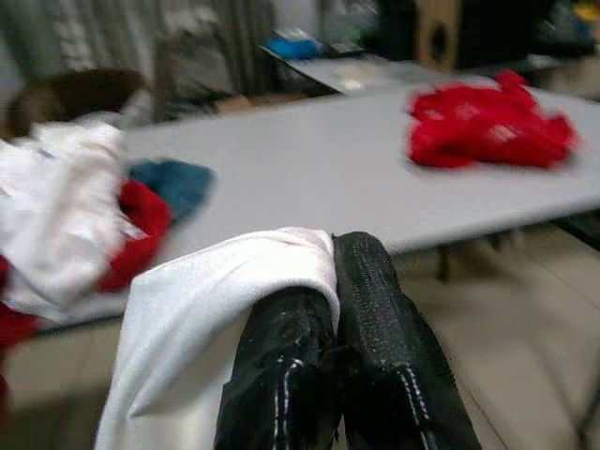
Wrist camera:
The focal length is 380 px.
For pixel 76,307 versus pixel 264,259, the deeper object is pixel 76,307.
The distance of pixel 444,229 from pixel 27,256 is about 16.5 in.
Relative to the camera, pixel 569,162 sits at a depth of 20.8 in.
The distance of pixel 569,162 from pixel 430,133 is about 7.7 in.
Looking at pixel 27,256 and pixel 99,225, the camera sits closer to pixel 27,256.
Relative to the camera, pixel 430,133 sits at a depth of 22.3 in.
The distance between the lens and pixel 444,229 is 17.0 in.
